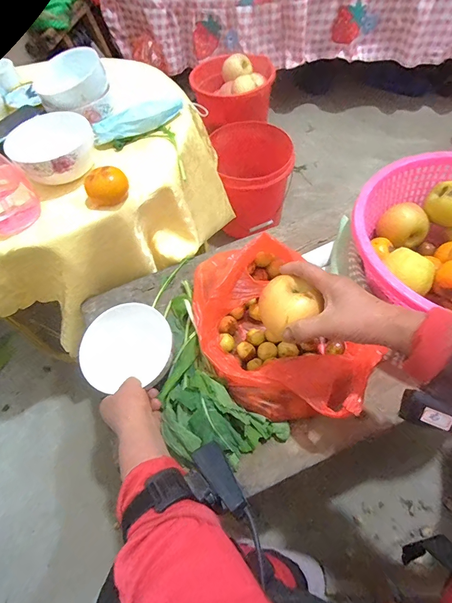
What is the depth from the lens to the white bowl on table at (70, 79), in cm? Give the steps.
Opposite edges: (40, 98), (102, 63)
True span across the line of sight ≈ 11.8 cm
Span in pixels = √((102 − 40)² + (98 − 63)²) = 71 px
Focal length ≈ 340 px
Depth = focal length × true span ÷ span in pixels = 340 × 11.8 ÷ 71 = 56.5 cm
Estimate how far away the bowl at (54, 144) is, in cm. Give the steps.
Opposite edges: (3, 147), (94, 147)
True span across the line of sight ≈ 14.1 cm
Span in pixels = 94 − 3 = 91 px
Depth = focal length × true span ÷ span in pixels = 340 × 14.1 ÷ 91 = 52.7 cm
